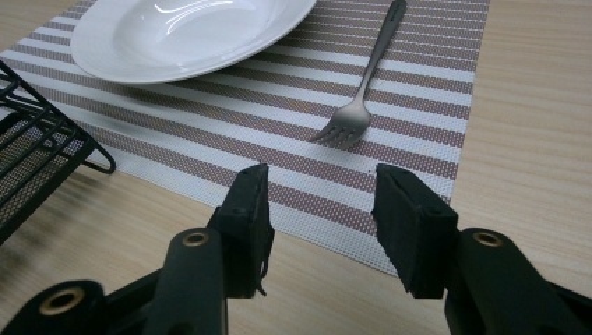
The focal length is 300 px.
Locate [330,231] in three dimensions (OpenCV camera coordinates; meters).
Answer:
(0.018, 0.033, 0.155)

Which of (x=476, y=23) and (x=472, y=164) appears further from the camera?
(x=476, y=23)

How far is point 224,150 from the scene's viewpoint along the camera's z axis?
19.7 centimetres

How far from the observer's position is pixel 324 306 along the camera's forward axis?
13.5 centimetres

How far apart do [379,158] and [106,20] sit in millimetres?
264

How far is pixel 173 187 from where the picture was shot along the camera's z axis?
18.5 centimetres

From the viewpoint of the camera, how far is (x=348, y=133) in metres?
0.179

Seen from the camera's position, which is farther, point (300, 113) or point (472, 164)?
point (300, 113)

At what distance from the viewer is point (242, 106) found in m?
0.217

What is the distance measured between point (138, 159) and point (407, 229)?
0.185m

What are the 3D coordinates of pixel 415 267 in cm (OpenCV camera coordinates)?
(2.9, 2.4, 7.2)

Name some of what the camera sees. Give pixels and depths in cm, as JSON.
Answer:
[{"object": "fork", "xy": [359, 105], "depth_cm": 19.7}]

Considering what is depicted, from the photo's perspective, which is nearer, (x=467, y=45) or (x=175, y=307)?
(x=175, y=307)

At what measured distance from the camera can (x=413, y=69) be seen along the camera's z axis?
8.42 inches

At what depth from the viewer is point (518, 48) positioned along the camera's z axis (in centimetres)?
21.1

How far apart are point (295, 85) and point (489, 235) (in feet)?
0.583

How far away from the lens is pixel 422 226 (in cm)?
6.9

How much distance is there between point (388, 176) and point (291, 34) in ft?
0.701
